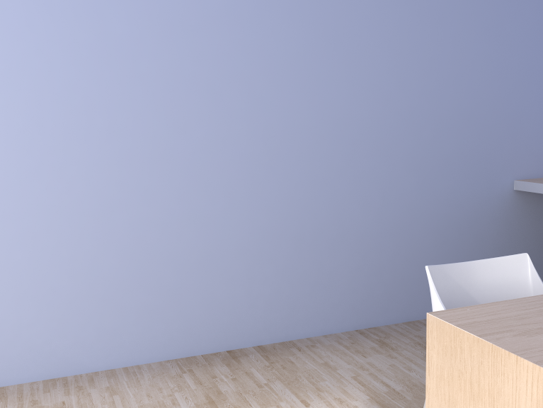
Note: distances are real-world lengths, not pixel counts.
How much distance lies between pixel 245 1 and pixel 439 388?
2.27 meters

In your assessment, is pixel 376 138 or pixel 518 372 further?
pixel 376 138

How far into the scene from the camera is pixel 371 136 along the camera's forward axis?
3.73 metres

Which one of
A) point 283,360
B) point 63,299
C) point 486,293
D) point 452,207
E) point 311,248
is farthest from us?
point 452,207

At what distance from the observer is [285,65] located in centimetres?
348

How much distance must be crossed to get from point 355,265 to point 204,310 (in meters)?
0.96

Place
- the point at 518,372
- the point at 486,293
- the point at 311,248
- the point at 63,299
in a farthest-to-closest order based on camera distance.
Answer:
1. the point at 311,248
2. the point at 63,299
3. the point at 486,293
4. the point at 518,372

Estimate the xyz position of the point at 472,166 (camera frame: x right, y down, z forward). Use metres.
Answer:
(1.26, -0.23, 4.03)

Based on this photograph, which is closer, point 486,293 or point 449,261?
point 486,293

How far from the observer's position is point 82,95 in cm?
309

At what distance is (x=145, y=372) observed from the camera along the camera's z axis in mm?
3266

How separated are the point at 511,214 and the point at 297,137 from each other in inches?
63.7

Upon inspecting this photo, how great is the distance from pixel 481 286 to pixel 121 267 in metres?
1.82

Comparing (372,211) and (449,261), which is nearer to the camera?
(372,211)

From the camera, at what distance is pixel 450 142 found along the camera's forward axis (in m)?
3.94

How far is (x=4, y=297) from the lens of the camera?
3067mm

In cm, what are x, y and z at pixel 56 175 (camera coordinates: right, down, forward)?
(-107, -14, 309)

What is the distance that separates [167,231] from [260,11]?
1282 mm

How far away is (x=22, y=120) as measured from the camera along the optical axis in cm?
300

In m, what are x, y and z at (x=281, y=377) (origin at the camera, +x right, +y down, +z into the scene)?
(0.05, 0.88, 3.19)

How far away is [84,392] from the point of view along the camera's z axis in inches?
120

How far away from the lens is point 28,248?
3.08 metres

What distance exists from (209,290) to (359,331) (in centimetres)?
99
